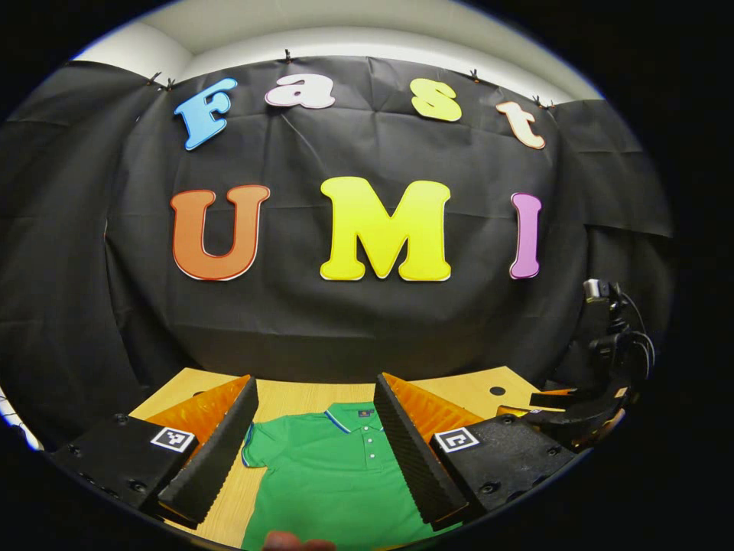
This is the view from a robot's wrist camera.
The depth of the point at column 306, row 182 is 56.1 centimetres.
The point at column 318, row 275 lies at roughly 58.2 centimetres from the camera.
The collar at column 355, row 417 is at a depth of 44.3 centimetres.
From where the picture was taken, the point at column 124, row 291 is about 44.7 centimetres away.
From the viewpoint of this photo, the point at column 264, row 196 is 54.8 centimetres away.
